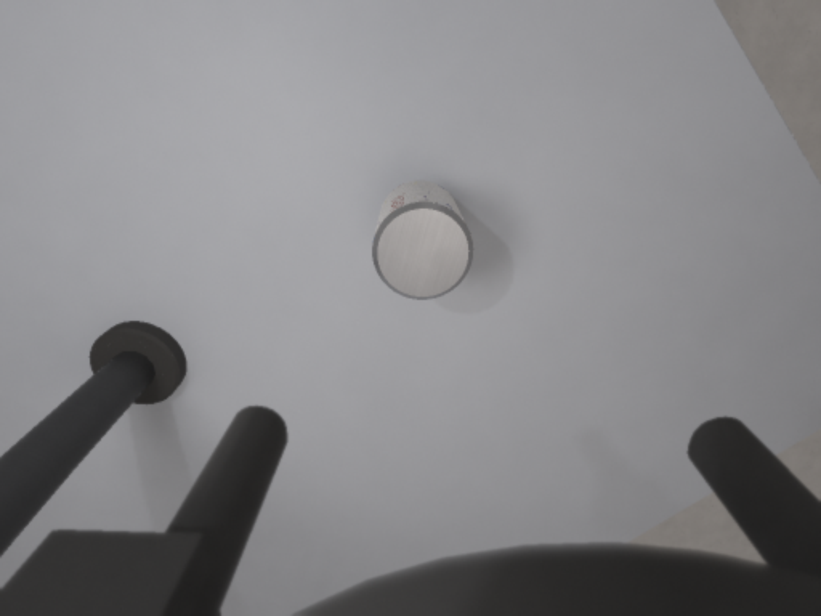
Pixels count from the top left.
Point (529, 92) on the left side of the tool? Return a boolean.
False

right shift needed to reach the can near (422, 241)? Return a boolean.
False

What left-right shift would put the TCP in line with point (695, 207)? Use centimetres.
Right 23.7 centimetres

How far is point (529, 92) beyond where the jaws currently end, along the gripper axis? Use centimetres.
35.1 centimetres

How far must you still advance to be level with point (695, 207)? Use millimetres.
357 millimetres

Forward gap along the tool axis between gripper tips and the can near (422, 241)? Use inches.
9.3 inches

